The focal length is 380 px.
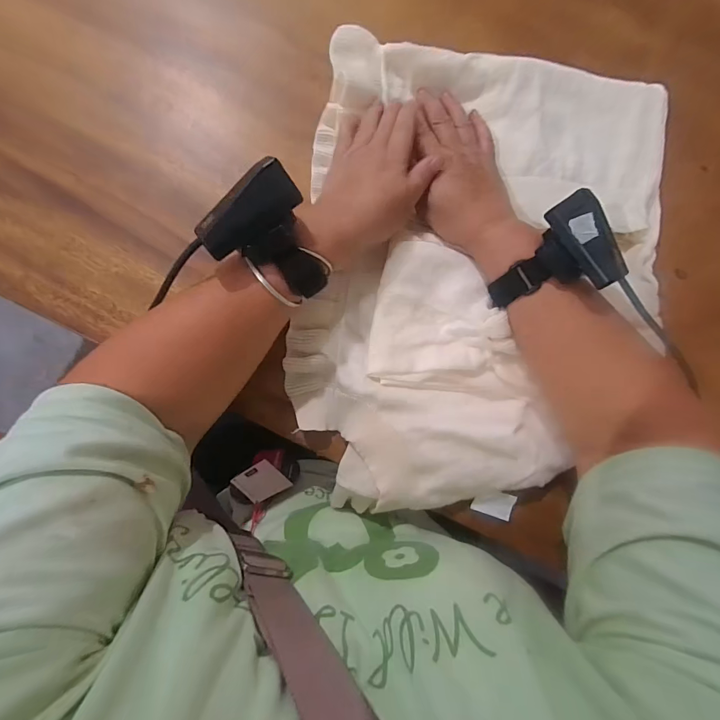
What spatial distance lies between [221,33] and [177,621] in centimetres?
46.9

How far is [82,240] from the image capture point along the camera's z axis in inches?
12.86

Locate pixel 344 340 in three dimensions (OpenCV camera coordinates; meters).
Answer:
(-0.013, -0.017, 0.333)

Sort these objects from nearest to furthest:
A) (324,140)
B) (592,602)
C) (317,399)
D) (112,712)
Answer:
(112,712) → (592,602) → (317,399) → (324,140)

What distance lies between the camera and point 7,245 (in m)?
0.320

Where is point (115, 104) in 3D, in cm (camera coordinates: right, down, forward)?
(-21.7, -22.7, 33.8)

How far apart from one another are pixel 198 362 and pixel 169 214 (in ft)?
0.582

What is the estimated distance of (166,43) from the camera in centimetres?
34.9

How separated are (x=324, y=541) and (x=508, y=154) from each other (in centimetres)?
38.7

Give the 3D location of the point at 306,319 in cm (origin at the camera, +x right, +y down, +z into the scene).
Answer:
(-4.7, -3.6, 33.8)

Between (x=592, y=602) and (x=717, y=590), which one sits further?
(x=592, y=602)

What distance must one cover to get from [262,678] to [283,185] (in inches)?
10.37

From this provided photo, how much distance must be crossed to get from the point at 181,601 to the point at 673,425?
1.027 ft

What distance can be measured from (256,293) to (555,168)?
310 mm

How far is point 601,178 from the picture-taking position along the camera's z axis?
0.361 meters

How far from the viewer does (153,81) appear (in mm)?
345

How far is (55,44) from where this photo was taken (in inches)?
13.13

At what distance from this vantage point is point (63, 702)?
0.426ft

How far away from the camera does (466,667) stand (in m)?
0.198

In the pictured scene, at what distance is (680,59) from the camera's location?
1.283ft

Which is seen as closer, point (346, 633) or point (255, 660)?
point (255, 660)

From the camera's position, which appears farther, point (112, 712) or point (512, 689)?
point (512, 689)

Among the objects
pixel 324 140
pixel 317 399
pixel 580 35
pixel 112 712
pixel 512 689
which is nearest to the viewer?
pixel 112 712
